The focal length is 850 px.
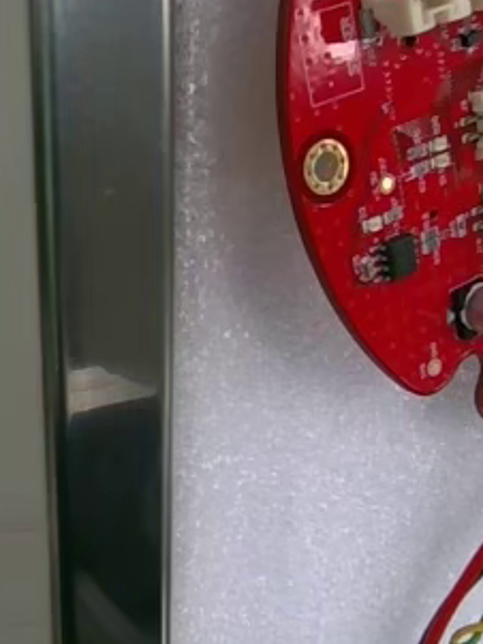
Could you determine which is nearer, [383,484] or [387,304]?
[387,304]

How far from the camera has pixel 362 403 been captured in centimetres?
15.7

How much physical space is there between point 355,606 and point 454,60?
10.2cm

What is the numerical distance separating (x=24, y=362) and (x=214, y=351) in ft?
0.11

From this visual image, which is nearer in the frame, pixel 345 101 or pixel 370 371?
pixel 345 101

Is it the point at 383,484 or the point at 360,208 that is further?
the point at 383,484

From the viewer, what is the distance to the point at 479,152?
0.14 m

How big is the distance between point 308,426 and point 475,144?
0.181 ft

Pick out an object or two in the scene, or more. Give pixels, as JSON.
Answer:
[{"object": "metal tray", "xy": [101, 189]}]

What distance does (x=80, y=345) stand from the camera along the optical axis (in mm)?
85

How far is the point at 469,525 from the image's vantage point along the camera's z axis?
0.17 metres

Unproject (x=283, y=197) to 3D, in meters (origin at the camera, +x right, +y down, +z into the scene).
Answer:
(0.007, -0.020, 0.142)

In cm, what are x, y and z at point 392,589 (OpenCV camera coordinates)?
(2.9, 5.3, 17.1)

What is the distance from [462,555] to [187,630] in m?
0.06

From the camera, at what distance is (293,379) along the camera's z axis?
0.15m

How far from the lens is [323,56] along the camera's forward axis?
127 mm

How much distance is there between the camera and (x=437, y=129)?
138mm

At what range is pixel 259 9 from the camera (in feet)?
0.43
